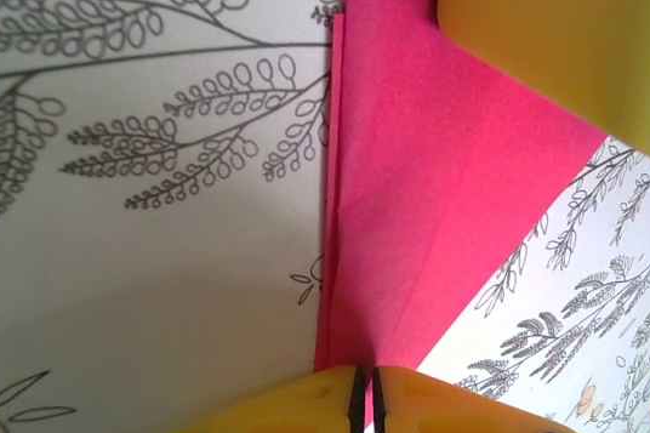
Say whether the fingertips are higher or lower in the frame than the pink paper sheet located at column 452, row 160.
lower
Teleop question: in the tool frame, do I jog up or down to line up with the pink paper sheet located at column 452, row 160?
up
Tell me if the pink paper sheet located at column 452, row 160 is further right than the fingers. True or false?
true
